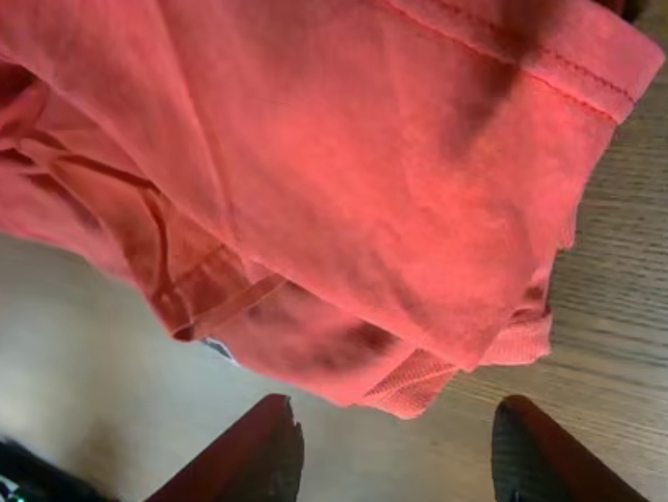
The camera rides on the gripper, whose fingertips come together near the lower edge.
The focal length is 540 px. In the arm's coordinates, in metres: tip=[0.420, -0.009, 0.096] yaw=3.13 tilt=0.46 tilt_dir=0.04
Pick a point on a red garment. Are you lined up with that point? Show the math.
Red garment: pixel (303, 155)
Where the gripper would land: (504, 314)
Error right in the picture ~ -0.052 m
Error up in the picture ~ 0.042 m
Picture right, in the arm's axes = (cos(yaw), sin(yaw)) = (cos(3.13), sin(3.13)) = (-1.000, 0.012)
Picture up, in the arm's axes = (-sin(yaw), cos(yaw)) = (-0.012, -1.000)
Move = error right * picture right + error up * picture up = -0.052 * (-1.000, 0.012) + 0.042 * (-0.012, -1.000) = (0.051, -0.043) m
New position = tip + move = (0.420, -0.009) + (0.051, -0.043) = (0.471, -0.052) m
Length of the move = sqrt(0.051**2 + (-0.043)**2) = 0.067 m
Lined up (within 0.02 m)? 0.067 >= 0.02, so no
